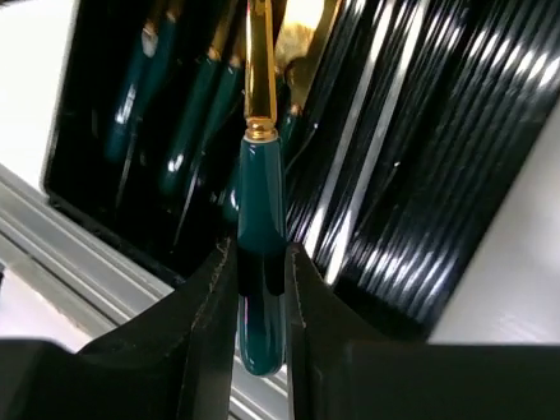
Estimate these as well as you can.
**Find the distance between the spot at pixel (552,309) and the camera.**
Roughly 8.6 in from the viewpoint.

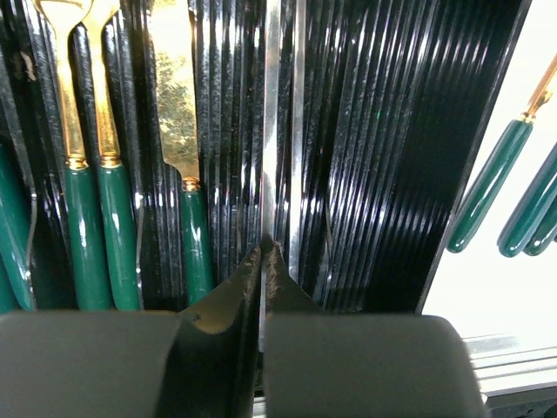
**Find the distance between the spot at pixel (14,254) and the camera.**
Roughly 5.8 in from the viewpoint.

